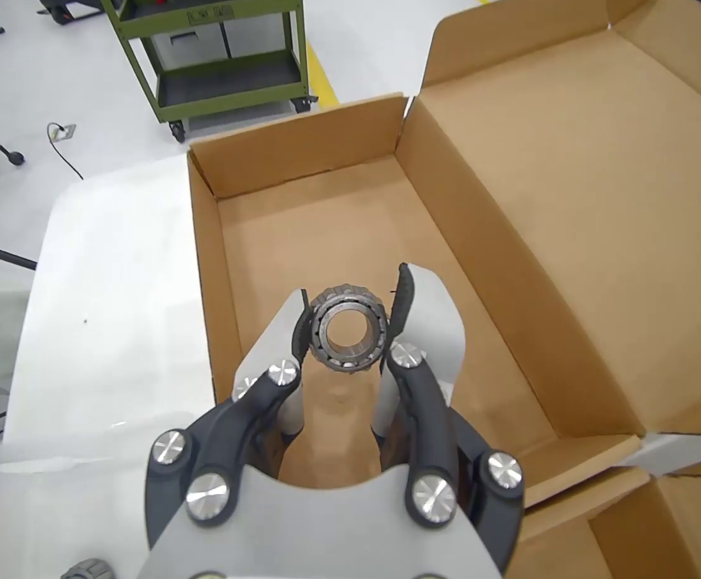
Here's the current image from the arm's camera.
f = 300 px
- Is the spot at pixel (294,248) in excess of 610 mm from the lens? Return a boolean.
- false
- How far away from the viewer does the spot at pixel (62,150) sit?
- It's roughly 1218 mm from the lens.
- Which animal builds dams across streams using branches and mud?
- A beaver
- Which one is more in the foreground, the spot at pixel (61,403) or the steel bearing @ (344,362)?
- The steel bearing @ (344,362) is closest.
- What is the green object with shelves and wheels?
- A utility cart
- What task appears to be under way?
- The gripper seems to be moving a metal part into or out of a cardboard box.
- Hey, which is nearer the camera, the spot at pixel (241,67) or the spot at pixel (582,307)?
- It looks like the spot at pixel (582,307) is nearer.
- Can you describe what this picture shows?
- A robotic gripper holds a round metal part above an open cardboard box next to a white table, with a green cart on the floor behind.
